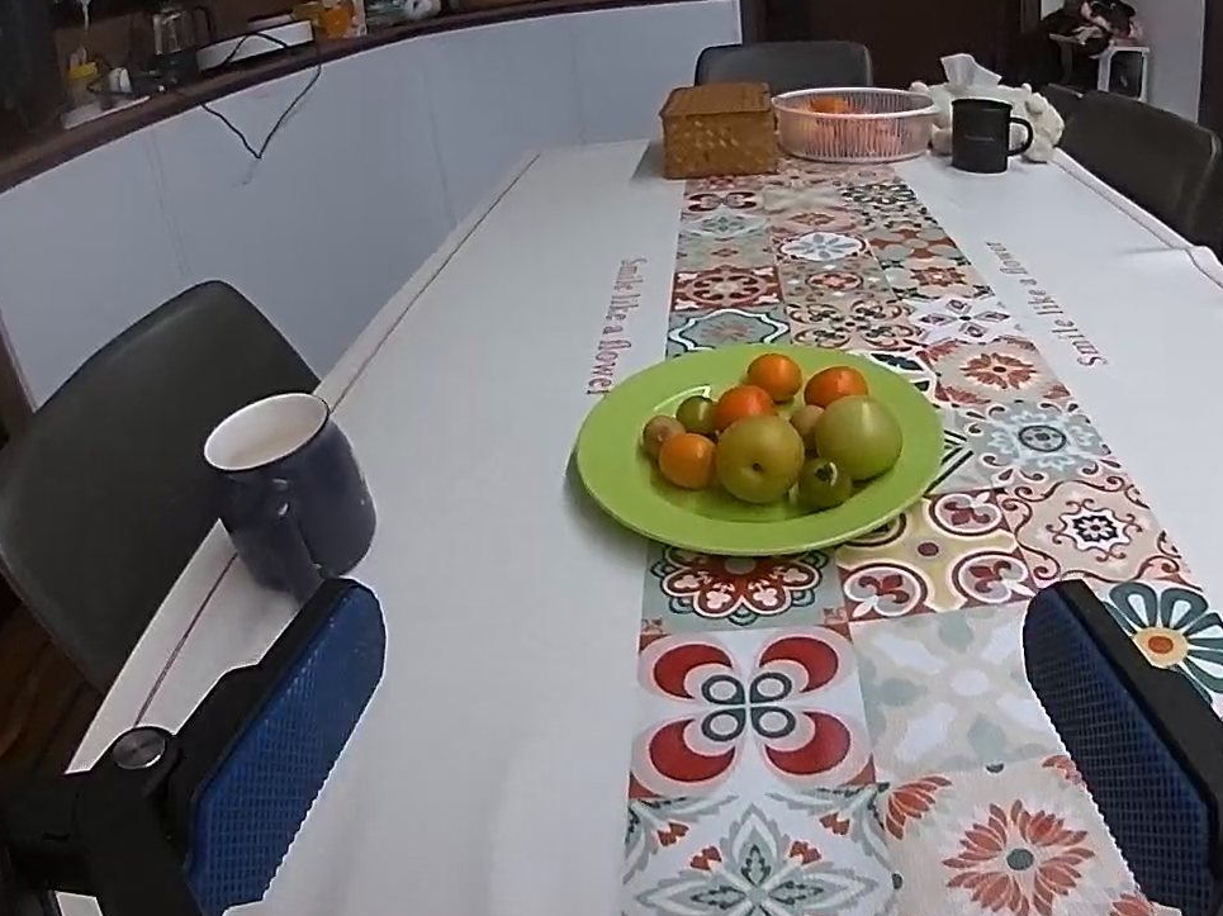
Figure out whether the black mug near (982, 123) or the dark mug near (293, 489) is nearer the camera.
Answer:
the dark mug
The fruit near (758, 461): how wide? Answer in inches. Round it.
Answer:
2 inches
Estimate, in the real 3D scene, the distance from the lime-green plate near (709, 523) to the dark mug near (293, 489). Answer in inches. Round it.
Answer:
9 inches
